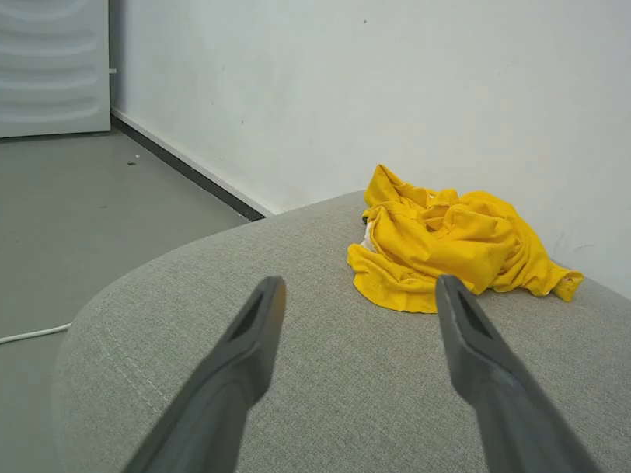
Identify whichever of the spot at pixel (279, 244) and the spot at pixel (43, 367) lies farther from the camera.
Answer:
The spot at pixel (43, 367).
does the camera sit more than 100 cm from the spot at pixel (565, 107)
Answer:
No.
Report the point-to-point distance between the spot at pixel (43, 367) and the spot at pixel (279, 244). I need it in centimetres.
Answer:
About 53.7 cm.
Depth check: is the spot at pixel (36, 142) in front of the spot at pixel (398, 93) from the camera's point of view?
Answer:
No.
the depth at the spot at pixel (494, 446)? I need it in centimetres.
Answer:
About 6.4 cm.
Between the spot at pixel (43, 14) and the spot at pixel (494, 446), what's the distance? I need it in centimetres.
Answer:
About 147.5 cm.
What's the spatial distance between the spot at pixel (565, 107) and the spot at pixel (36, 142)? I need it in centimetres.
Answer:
About 154.9 cm.
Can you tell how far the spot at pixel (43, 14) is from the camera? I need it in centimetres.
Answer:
About 113.8 cm.
